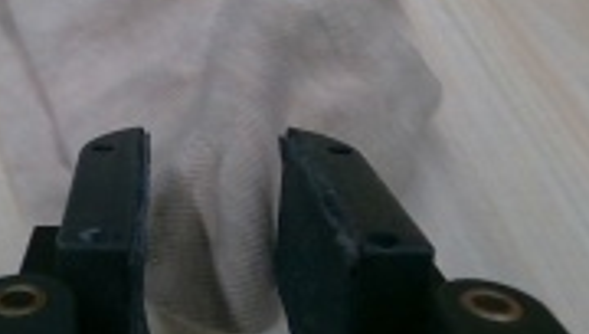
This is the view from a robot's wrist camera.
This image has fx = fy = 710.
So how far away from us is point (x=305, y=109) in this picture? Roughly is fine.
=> About 13 centimeters.
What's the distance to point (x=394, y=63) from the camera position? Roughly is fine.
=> Its depth is about 15 centimeters.
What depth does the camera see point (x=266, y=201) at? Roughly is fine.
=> That's 11 centimeters.
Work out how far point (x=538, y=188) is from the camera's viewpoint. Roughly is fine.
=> Around 16 centimeters.
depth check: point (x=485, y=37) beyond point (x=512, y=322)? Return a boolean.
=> True
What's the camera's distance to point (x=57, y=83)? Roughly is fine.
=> It's roughly 13 centimeters from the lens.
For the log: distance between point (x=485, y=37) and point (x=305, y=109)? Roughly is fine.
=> The distance is about 6 centimeters.
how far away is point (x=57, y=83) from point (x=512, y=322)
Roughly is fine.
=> 9 centimeters
